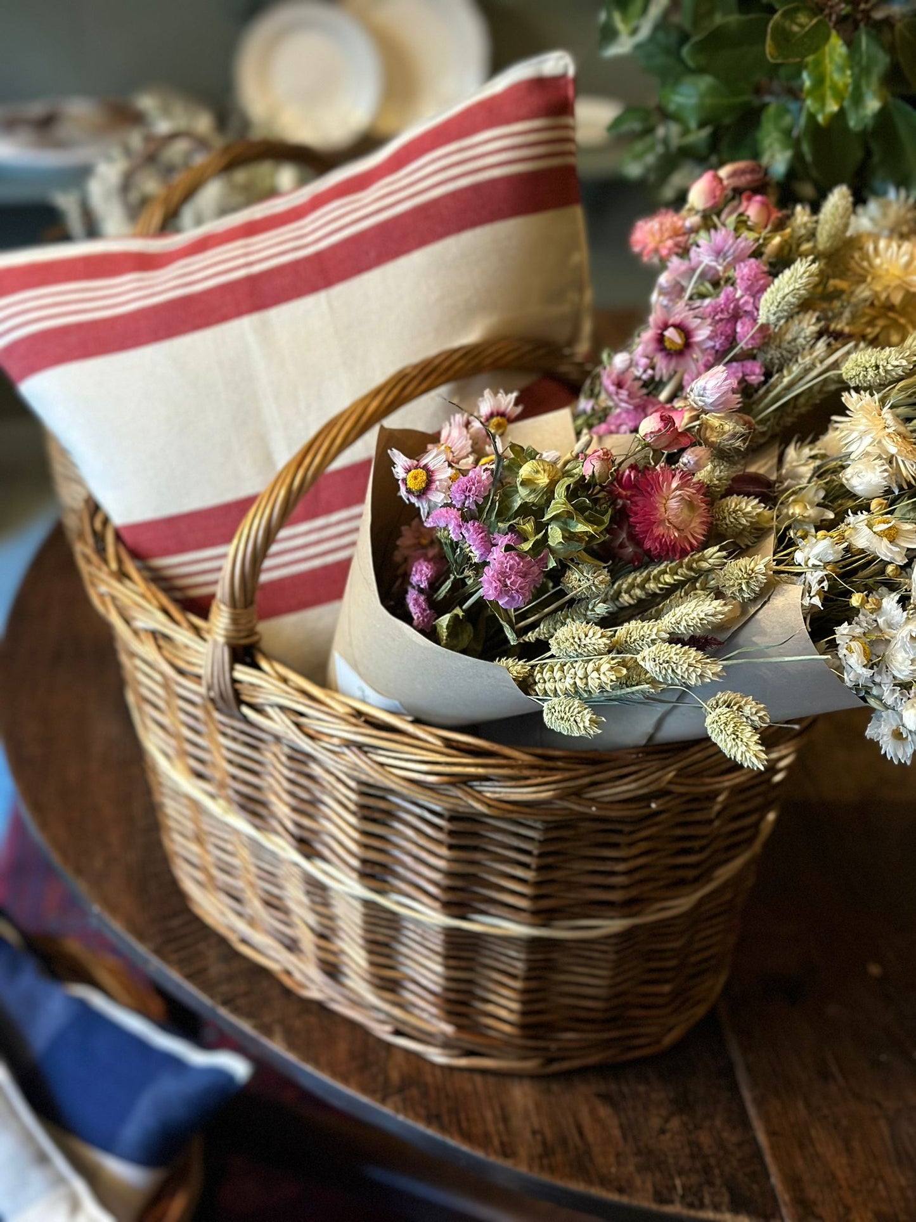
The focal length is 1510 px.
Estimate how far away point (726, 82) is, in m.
1.030
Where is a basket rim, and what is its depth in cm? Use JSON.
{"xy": [367, 718], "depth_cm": 85.9}
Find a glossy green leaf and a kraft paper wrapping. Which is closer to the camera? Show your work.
Glossy green leaf: pixel (866, 80), depth ≈ 97.3 cm
Kraft paper wrapping: pixel (490, 687), depth ≈ 78.6 cm
Depths: 78.6 < 97.3
Closer to the camera: kraft paper wrapping
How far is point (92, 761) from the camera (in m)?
1.211
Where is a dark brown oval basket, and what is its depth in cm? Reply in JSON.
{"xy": [428, 820], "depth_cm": 86.4}
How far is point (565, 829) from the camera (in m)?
0.849
